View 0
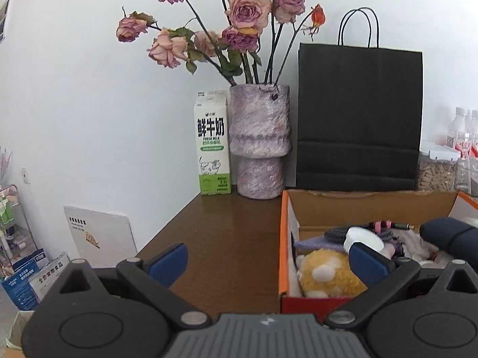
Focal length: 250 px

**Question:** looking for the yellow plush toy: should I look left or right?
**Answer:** Right.

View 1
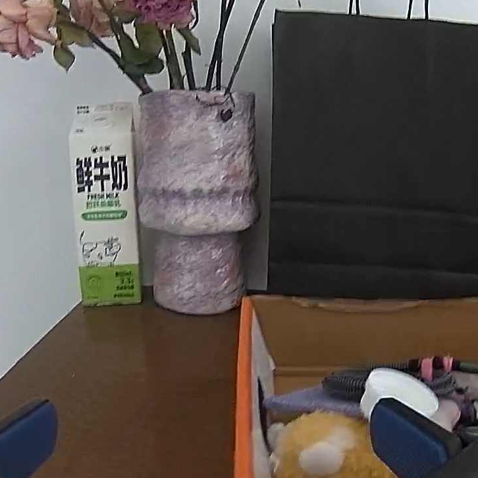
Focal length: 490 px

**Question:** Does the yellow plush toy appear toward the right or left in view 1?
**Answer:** Right.

